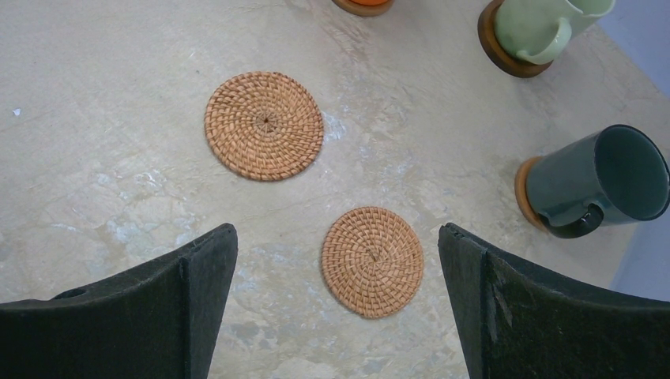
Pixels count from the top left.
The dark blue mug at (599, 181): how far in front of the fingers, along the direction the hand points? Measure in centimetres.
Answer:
10.7
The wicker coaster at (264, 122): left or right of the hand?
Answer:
left
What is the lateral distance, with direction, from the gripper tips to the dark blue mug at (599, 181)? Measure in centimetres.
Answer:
right 22.0
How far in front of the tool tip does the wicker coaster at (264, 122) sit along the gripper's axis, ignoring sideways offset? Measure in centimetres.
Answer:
16.6
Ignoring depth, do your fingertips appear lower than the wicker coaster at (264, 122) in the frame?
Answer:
yes
